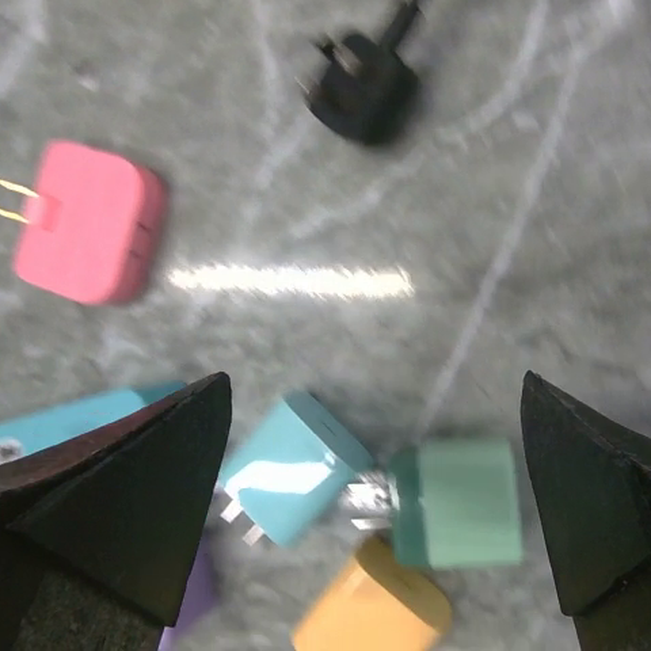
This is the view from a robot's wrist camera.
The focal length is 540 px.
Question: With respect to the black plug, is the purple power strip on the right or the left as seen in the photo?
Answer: Left.

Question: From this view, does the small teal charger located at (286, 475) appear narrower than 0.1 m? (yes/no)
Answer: Yes.

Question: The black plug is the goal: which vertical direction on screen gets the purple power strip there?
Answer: Up.

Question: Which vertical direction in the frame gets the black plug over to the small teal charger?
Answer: Down.

